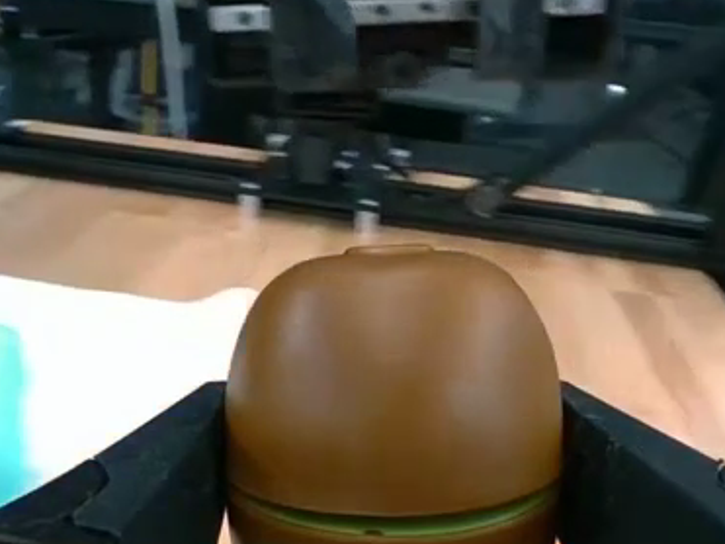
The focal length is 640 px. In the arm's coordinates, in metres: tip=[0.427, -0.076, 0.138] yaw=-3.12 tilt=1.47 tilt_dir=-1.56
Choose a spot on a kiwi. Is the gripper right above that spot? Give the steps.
Kiwi: pixel (395, 441)
Spot straight below the gripper: below the picture
Offset right in the picture ≈ -0.005 m
Offset up in the picture ≈ -0.028 m, ignoring height (the point only appears above the landing spot because of the viewpoint)
Picture right, in the arm's axes = (cos(yaw), sin(yaw)) = (cos(-3.12), sin(-3.12)) = (-1.000, -0.022)
Picture up, in the arm's axes = (-sin(yaw), cos(yaw)) = (0.022, -1.000)
Move = offset right × picture right + offset up × picture up = -0.005 × (-1.000, -0.022) + (-0.028) × (0.022, -1.000) = (0.004, 0.028) m
Goal = tip + move = (0.427, -0.076) + (0.004, 0.028) = (0.431, -0.048) m
Length of the move = √(0.004² + 0.028²) = 0.028 m
Lined up (within 0.02 m)? 0.028 ≥ 0.02, so no
